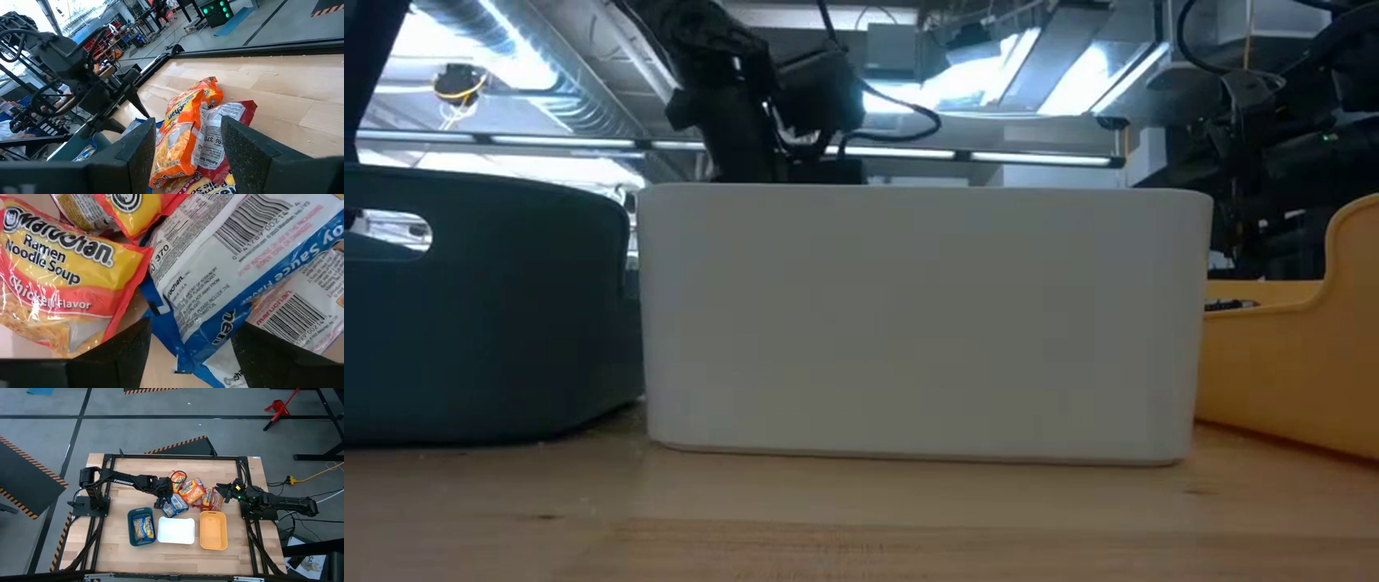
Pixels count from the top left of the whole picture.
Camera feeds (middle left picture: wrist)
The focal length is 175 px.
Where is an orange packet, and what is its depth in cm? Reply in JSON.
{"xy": [59, 286], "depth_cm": 12.7}
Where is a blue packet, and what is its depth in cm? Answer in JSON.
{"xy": [188, 345], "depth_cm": 10.1}
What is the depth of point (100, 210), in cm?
14.9
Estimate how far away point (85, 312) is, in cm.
12.9
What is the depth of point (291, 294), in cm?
12.1
